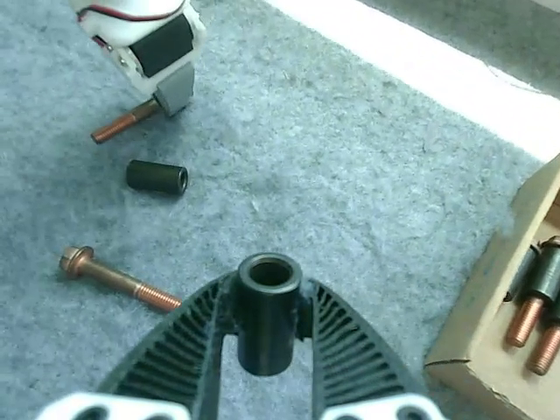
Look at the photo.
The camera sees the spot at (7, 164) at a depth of 25.9 centimetres.
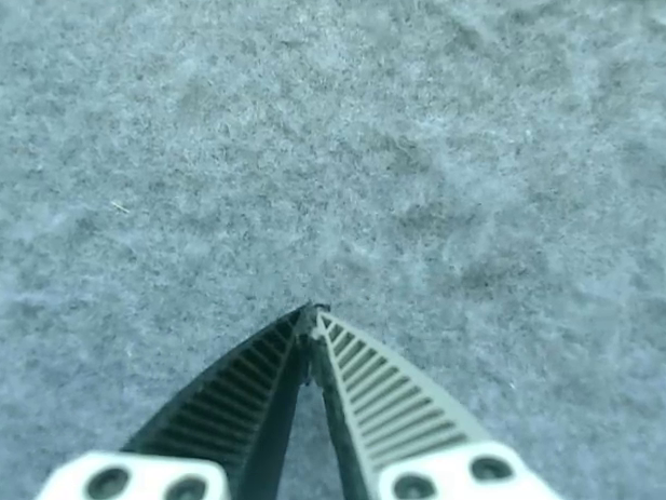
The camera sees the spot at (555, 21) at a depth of 14.5 centimetres.
